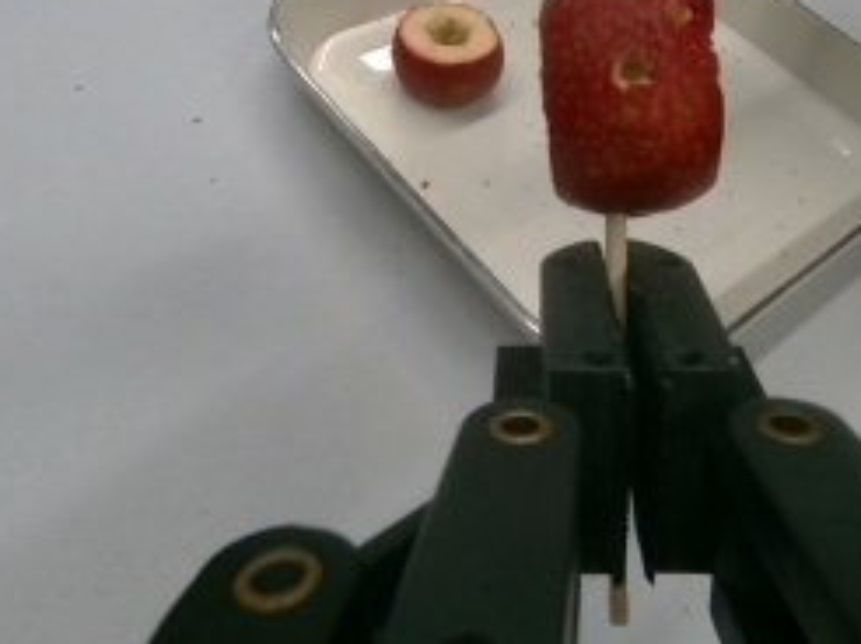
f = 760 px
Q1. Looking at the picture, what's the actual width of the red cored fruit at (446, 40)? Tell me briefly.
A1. Approximately 2.8 cm.

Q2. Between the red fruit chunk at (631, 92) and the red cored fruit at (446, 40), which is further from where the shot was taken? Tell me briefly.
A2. The red cored fruit.

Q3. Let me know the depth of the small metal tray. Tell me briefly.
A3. Close to 22.9 cm.

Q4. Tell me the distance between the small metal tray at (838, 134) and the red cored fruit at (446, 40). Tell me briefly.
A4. Straight line: 12.0 cm.

